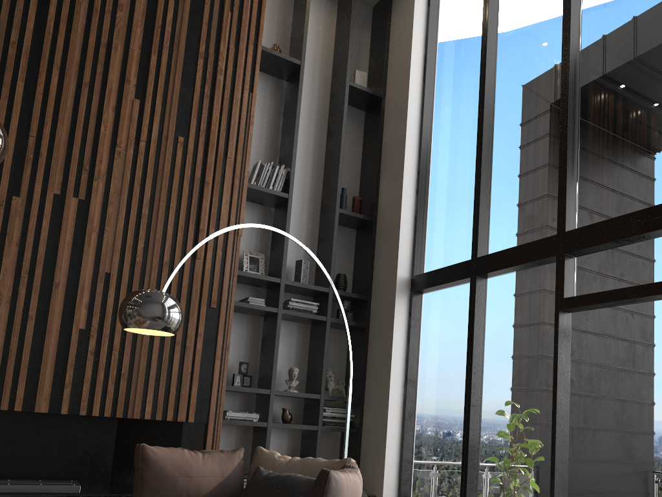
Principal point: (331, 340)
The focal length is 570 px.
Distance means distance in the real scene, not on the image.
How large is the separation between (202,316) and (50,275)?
1.16 meters

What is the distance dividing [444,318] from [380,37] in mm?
3314

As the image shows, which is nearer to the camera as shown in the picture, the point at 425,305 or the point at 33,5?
the point at 33,5

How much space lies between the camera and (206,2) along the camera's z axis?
193 inches

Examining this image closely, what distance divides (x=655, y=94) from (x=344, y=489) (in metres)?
3.09

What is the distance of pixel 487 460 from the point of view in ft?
14.4

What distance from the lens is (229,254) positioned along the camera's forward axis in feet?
15.8

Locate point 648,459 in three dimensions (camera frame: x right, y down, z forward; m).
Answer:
(4.44, 1.65, 7.90)

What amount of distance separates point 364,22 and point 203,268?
3656mm

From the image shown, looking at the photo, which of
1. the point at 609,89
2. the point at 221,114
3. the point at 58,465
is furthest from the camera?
the point at 221,114

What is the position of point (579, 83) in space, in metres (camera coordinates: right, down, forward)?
(1.79, -1.85, 4.08)

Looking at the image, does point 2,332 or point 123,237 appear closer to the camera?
point 2,332

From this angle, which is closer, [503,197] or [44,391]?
[44,391]

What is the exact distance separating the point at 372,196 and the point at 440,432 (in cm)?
253

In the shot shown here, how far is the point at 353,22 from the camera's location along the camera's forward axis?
230 inches

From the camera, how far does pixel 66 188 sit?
4.25 meters

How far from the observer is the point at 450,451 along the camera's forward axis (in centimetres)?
476

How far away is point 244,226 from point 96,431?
2318 mm

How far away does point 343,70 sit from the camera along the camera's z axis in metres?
5.82

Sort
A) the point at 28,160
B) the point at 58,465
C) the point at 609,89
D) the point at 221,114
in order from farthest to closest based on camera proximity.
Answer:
1. the point at 221,114
2. the point at 58,465
3. the point at 28,160
4. the point at 609,89

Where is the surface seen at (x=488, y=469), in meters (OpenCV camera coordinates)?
(1.21, 0.99, 4.36)

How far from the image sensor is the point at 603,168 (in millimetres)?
3805

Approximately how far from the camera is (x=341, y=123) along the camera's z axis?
18.7ft
